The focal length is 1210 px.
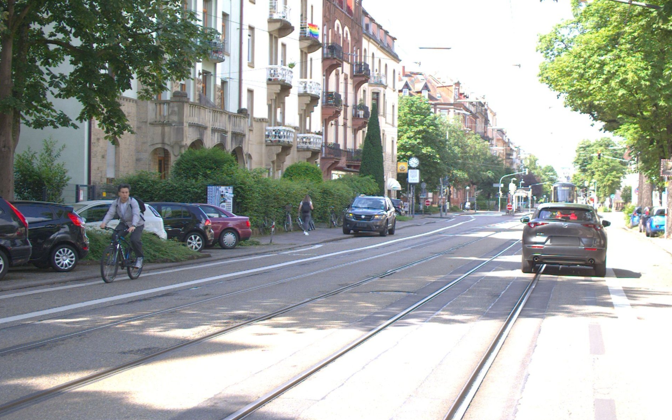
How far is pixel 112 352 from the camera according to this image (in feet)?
38.0

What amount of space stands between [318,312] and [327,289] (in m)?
4.17

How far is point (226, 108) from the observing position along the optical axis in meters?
53.7

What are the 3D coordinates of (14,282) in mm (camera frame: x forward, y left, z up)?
(21053, 5604, -1261)

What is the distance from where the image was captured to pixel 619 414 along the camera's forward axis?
339 inches

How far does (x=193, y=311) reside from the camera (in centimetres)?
1580

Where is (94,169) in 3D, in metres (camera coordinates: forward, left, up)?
(44.82, 8.97, 1.49)

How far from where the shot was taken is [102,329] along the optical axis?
529 inches

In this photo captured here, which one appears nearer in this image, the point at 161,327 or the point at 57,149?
the point at 161,327

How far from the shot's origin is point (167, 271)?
25.8m

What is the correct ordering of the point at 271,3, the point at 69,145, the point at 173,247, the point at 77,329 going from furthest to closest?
the point at 271,3, the point at 69,145, the point at 173,247, the point at 77,329

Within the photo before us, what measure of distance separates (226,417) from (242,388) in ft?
4.25

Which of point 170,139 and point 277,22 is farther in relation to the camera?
point 277,22

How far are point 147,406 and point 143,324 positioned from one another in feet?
18.8

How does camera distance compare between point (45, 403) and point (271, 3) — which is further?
point (271, 3)

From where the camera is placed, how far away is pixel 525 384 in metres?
9.99

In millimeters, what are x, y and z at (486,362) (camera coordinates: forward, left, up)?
(11314, -1406, -1416)

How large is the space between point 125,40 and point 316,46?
1873 inches

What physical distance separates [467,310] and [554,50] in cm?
5557

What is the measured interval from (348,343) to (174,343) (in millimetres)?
1799

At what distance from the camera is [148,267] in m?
22.9

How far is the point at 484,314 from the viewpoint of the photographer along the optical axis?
16.2 metres

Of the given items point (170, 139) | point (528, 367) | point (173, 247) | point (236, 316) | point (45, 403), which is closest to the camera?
point (45, 403)
